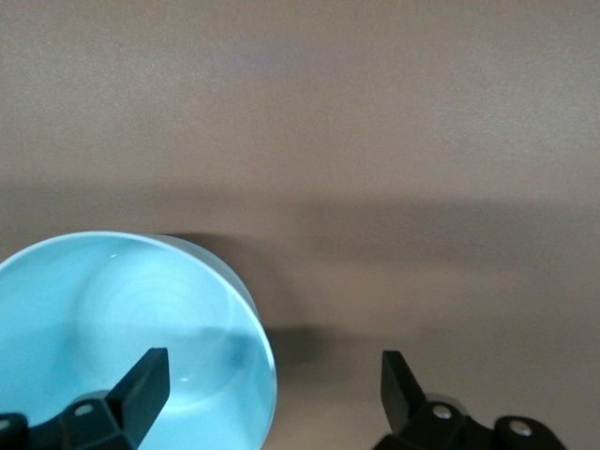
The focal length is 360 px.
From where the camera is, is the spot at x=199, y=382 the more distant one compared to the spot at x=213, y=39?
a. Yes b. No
a
